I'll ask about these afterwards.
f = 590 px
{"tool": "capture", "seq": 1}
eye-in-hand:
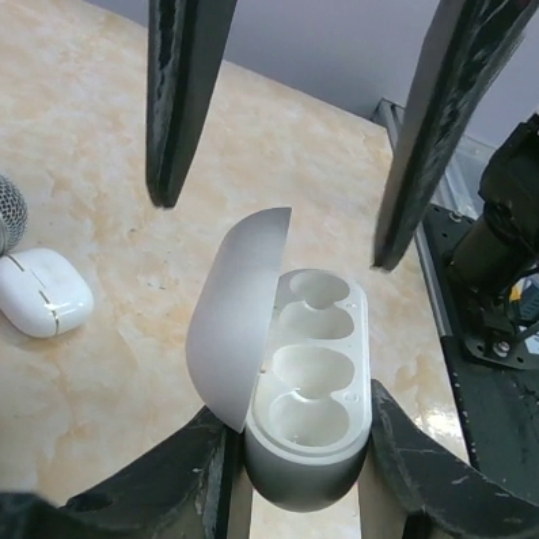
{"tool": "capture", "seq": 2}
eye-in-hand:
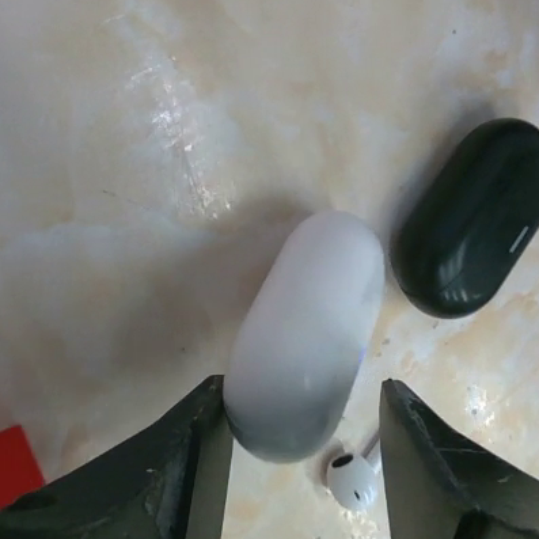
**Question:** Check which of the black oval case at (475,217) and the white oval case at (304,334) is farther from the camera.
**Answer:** black oval case

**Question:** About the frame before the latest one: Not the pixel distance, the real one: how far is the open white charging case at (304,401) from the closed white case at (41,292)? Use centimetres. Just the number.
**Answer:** 23.8

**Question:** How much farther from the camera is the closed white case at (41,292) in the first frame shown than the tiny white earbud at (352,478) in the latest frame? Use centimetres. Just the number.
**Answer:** 11.9

